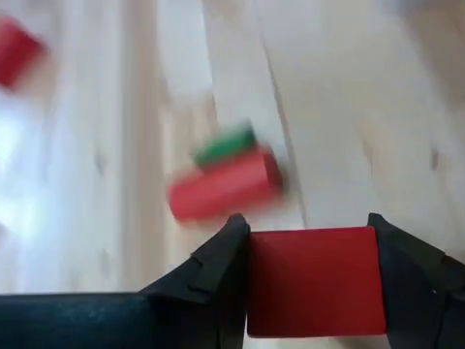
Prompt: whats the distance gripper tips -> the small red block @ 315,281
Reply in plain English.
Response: Straight-line range from the fingertips to the small red block @ 315,281: 2.9 centimetres.

